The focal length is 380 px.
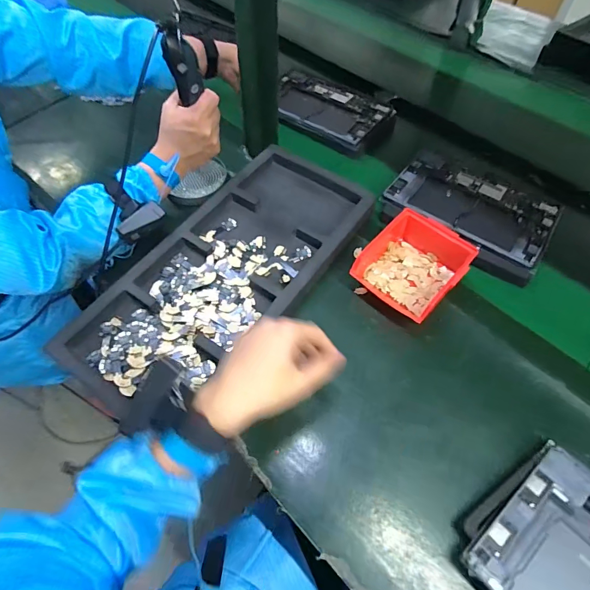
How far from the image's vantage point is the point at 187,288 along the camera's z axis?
545 mm

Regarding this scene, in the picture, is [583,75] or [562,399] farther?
[583,75]

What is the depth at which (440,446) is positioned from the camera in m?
0.45

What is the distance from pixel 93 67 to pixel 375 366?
65.5cm

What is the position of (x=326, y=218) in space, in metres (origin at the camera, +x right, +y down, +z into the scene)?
(0.051, -0.122, 0.608)

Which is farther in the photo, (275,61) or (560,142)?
(560,142)

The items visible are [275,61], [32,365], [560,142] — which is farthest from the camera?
[560,142]

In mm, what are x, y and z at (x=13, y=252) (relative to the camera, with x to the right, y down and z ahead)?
(-354, -53, 480)

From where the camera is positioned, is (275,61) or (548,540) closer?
(548,540)

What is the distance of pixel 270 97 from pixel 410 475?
1.864ft

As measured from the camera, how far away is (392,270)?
1.888ft

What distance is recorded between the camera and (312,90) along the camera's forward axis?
0.82 m

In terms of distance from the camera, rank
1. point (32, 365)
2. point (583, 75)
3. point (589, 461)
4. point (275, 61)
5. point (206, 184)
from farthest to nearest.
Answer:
point (583, 75), point (32, 365), point (206, 184), point (275, 61), point (589, 461)

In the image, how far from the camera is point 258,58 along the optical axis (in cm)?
55.1

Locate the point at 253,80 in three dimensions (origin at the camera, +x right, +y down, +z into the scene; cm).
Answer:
(-6.2, -32.5, 57.9)

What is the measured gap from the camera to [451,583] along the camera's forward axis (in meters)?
0.38

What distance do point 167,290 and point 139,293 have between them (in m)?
0.04

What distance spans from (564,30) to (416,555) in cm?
115.8

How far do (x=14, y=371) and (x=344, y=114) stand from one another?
82.8cm

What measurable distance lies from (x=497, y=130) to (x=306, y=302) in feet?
3.09

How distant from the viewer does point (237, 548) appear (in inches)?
20.87

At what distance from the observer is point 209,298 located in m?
0.53

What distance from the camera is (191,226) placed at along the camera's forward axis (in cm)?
59.4
